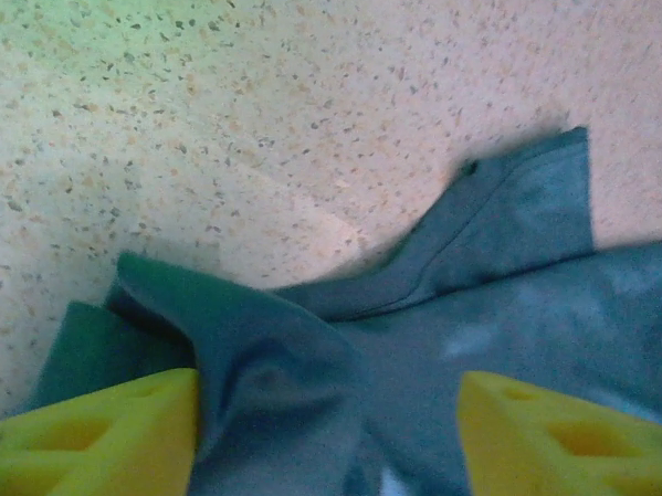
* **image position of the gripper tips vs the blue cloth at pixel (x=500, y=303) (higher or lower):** lower
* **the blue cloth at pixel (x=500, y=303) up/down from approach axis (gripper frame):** 0.059 m down
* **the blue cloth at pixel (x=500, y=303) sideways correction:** 0.088 m to the right
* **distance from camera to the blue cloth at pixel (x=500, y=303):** 0.220 m
